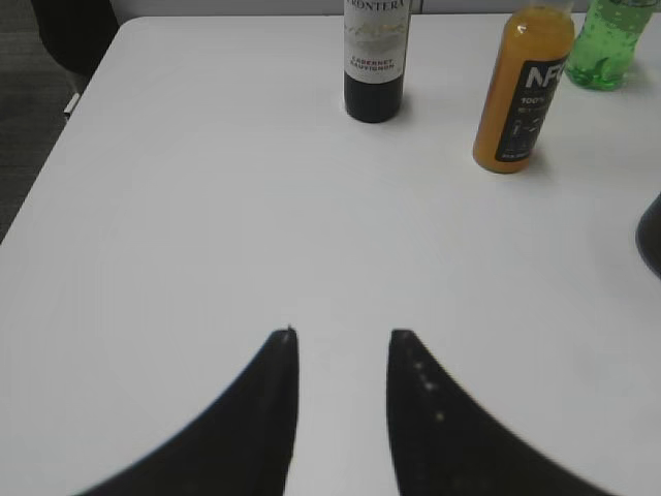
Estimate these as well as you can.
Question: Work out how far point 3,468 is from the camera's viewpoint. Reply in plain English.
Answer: Seen from the camera, point 3,468 lies at a depth of 0.290 metres.

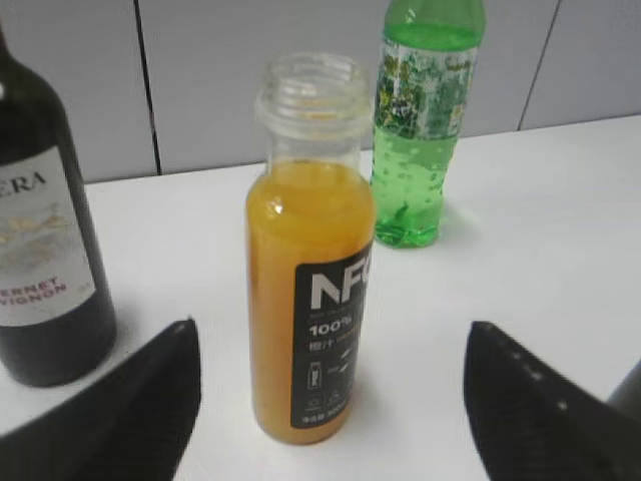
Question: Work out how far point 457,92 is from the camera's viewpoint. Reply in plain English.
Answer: Seen from the camera, point 457,92 lies at a depth of 0.349 metres.

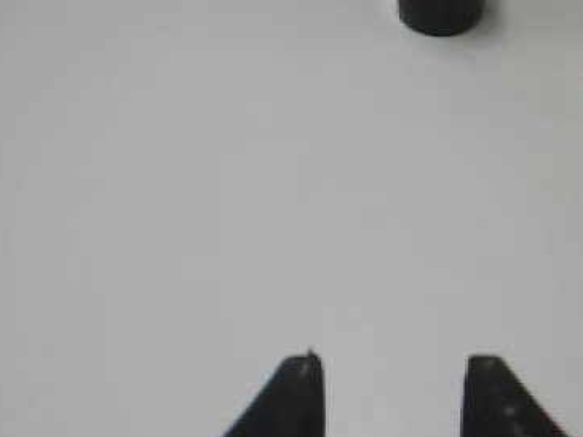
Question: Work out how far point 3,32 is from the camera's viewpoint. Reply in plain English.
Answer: Seen from the camera, point 3,32 lies at a depth of 0.518 metres.

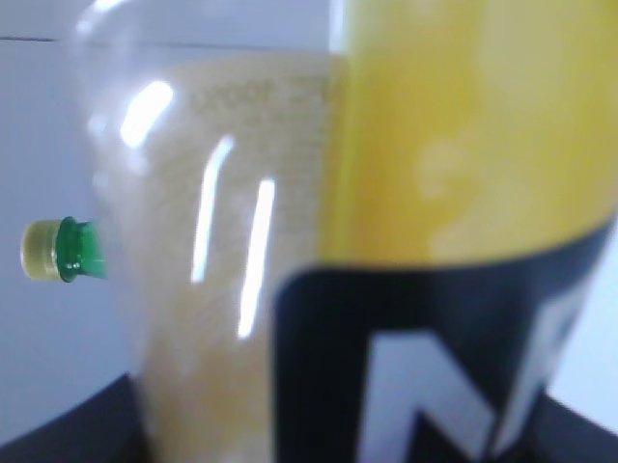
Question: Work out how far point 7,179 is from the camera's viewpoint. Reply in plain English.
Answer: Seen from the camera, point 7,179 lies at a depth of 0.300 metres.

